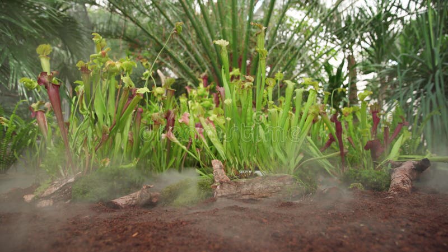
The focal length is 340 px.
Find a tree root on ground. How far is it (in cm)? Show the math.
Pixel: (252, 185)
Edge pixels: (215, 182), (303, 190)
Apparent size = sqrt((303 - 215)^2 + (190 - 182)^2) = 88 px
Actual size ≈ 32.1 cm
Distance = focal length * actual size / apparent size = 340 * 32.1 / 88 = 124.0 cm
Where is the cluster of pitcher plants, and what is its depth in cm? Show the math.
Pixel: (206, 121)
Edge pixels: (32, 110), (419, 138)
Apparent size = sqrt((419 - 32)^2 + (138 - 110)^2) = 388 px
Actual size ≈ 164.4 cm
Distance = focal length * actual size / apparent size = 340 * 164.4 / 388 = 144.1 cm
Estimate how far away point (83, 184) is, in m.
1.238
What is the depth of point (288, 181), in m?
1.241
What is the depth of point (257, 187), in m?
1.228
